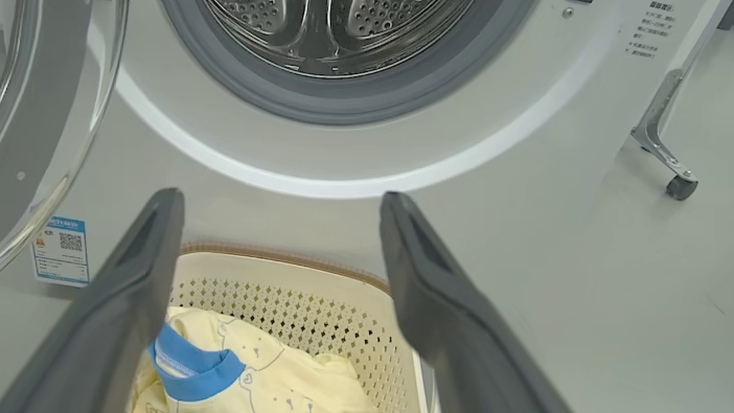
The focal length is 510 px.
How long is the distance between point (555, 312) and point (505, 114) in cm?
42.5

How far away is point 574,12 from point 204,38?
309 millimetres

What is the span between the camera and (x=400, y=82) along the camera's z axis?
46.6cm

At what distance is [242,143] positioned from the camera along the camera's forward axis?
0.489 metres

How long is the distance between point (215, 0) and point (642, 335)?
0.756 meters

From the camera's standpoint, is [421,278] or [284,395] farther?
[284,395]

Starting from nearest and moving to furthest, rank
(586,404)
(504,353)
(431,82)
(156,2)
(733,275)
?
(504,353), (156,2), (431,82), (586,404), (733,275)

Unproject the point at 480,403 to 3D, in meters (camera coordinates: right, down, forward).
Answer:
(0.014, 0.025, 0.072)

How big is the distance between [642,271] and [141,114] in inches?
33.71

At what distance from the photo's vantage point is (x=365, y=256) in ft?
1.873

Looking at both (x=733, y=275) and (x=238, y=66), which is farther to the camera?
(x=733, y=275)

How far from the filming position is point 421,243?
9.3 cm

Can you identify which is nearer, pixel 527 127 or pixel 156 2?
pixel 156 2

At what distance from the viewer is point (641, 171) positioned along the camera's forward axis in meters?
1.257

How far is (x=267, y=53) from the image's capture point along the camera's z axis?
45.1 centimetres

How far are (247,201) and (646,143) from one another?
106.4 cm

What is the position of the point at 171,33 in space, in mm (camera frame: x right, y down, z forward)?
(-167, -147, 410)

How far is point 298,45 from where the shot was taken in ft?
1.510

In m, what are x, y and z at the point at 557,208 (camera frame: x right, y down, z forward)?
(0.185, 0.000, 0.549)

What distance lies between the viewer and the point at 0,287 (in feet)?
1.870

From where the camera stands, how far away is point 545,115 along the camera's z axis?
479 mm

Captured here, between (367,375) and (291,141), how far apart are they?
0.268 metres

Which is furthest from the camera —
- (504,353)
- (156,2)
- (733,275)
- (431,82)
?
(733,275)
